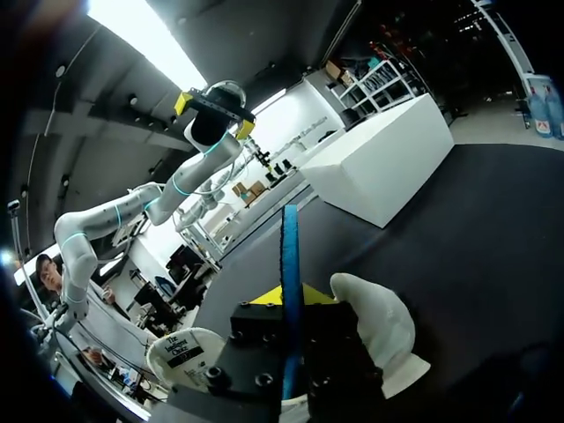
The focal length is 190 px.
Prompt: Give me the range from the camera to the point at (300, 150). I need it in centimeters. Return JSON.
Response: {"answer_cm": 384.5}

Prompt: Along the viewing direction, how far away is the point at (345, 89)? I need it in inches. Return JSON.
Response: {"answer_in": 156.1}

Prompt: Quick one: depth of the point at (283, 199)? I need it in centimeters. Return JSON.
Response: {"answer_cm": 131.3}

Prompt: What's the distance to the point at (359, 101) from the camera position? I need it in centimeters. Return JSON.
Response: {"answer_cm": 347.1}

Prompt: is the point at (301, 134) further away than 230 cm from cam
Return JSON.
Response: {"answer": true}

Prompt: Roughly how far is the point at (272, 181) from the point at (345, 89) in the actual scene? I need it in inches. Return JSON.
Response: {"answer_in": 125.9}

